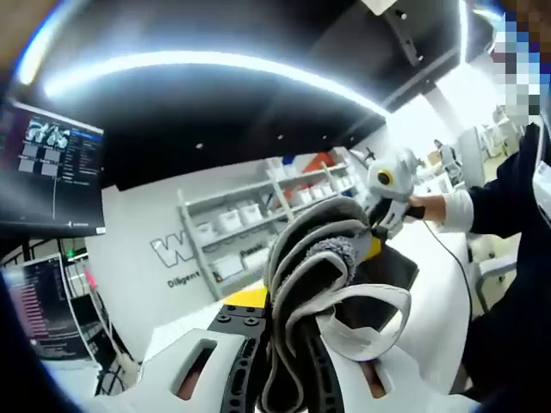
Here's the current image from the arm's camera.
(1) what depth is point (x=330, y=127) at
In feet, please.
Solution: 13.1
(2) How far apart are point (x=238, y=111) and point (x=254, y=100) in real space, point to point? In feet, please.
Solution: 0.9
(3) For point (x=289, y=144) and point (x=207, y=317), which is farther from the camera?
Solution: point (x=289, y=144)
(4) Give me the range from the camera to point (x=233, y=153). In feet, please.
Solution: 10.6
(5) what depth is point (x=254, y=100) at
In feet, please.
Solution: 7.5
